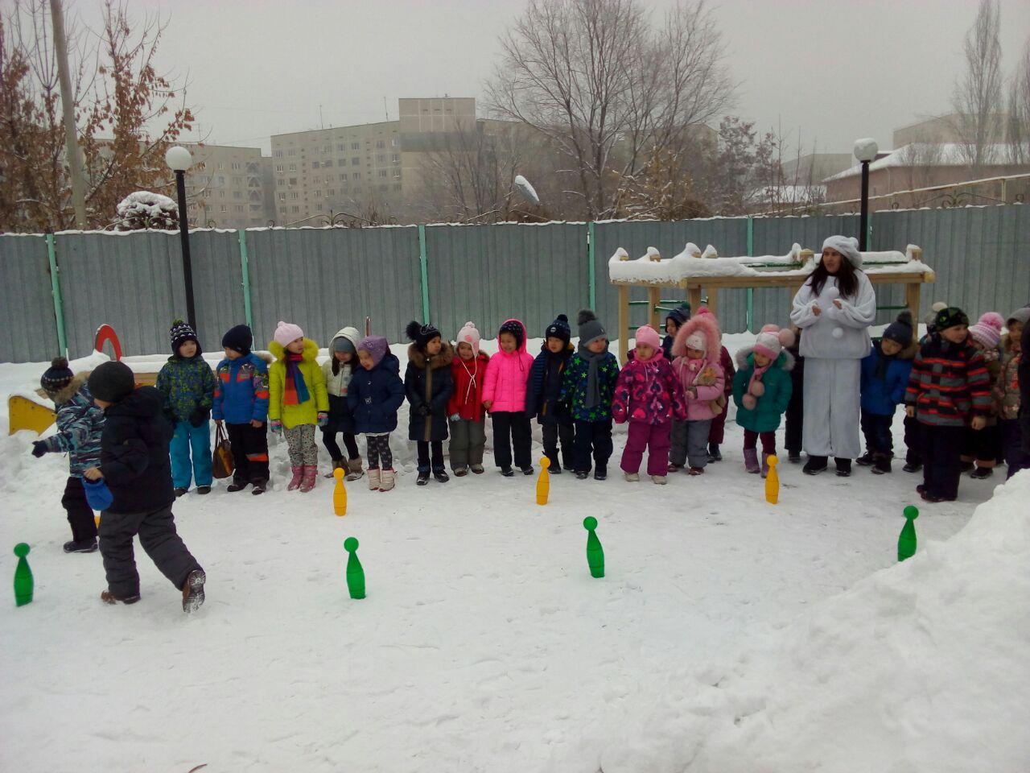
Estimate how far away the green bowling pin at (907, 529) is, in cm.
530.5
